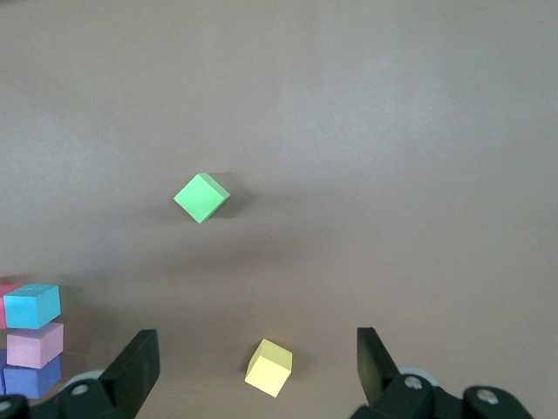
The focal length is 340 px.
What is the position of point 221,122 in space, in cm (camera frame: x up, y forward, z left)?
(15.3, 58.6, 10.3)

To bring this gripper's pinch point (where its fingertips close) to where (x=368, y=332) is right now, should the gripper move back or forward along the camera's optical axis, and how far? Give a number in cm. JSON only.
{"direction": "back", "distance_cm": 2.5}

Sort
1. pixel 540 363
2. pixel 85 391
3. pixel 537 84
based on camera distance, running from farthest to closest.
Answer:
pixel 540 363
pixel 537 84
pixel 85 391

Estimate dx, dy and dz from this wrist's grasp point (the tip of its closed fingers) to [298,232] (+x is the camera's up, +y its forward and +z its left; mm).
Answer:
(21, 447, -42)

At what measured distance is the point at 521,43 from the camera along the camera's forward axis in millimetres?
541

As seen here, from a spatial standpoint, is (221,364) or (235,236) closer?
(235,236)

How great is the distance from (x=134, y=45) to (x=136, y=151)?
0.179 meters

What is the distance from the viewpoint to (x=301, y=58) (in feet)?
1.848

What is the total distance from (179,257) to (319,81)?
1.317 feet

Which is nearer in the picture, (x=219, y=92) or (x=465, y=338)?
(x=219, y=92)

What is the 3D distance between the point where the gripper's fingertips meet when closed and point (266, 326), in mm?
505

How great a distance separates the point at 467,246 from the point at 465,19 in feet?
1.243

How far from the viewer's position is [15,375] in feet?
2.036

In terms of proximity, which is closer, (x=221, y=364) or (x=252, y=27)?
(x=252, y=27)

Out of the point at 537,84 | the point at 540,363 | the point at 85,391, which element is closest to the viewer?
the point at 85,391

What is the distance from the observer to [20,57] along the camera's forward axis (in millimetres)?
587

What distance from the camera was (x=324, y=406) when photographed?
66.3 centimetres

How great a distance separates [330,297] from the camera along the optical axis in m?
0.627

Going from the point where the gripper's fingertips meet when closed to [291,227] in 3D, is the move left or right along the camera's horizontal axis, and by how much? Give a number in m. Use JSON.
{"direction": "right", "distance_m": 0.030}

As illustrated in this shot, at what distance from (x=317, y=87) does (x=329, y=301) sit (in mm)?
382

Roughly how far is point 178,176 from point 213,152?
0.078 metres

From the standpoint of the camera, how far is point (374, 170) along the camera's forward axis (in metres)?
0.587

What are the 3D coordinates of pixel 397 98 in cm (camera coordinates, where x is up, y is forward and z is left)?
(19.0, 56.6, -19.5)

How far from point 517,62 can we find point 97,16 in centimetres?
70.6

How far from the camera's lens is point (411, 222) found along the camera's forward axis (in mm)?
597

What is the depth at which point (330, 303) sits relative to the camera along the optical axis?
629 mm

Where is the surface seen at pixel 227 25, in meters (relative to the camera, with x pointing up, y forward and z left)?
(0.309, 0.560, 0.089)
